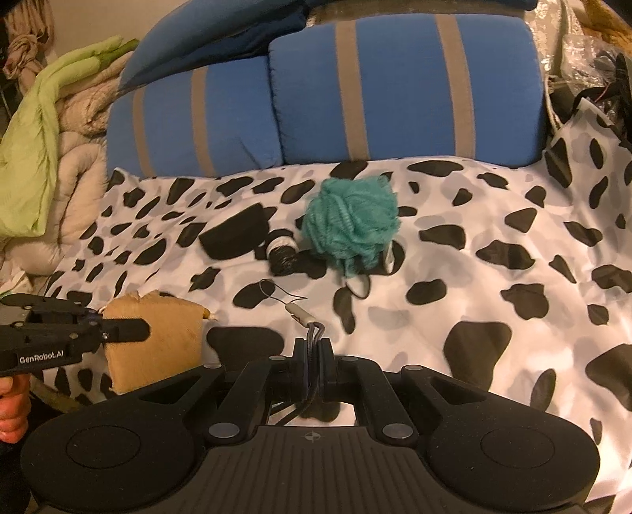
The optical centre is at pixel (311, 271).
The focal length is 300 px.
### What is the 3D position of the pouch relative to the camera, given as x, y, z in mm with axes x right, y down, z forward?
-129, 55, 222

### Give the position of the teal yarn ball in the camera frame (x right, y down, z forward), in mm.
51, -59, 349

